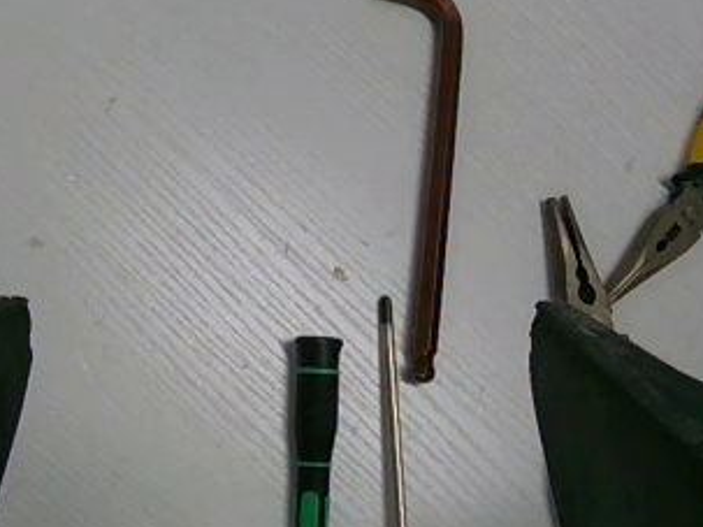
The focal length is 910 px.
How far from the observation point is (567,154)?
420 millimetres

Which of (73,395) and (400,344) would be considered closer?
(73,395)

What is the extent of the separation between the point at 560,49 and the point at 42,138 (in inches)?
9.41

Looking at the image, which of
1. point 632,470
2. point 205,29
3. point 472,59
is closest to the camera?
point 632,470

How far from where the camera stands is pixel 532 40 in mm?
425

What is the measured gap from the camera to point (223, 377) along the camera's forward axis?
13.91 inches

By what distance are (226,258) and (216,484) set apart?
0.283ft

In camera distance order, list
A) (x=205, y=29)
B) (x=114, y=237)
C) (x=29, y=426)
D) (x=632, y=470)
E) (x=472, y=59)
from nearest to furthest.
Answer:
(x=632, y=470) < (x=29, y=426) < (x=114, y=237) < (x=205, y=29) < (x=472, y=59)

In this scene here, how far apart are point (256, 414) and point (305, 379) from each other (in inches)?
0.93

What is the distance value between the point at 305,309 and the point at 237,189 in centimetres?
5.6

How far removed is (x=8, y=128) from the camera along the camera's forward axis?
0.344 metres

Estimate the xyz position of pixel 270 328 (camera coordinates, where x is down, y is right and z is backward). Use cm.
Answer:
(2.5, -3.2, -36.2)

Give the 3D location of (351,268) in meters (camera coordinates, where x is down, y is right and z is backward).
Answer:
(0.002, 0.000, -0.377)

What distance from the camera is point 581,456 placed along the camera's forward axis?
122 millimetres

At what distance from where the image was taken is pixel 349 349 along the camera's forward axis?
0.371 m

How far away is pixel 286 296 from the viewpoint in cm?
36.7

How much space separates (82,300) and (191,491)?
8.2 centimetres

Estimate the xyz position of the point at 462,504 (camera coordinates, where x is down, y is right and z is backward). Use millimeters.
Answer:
(97, 44, -375)

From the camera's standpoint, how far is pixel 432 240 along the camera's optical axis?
0.380m

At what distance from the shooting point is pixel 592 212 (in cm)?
41.9

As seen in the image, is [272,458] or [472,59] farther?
[472,59]

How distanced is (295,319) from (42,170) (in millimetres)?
115
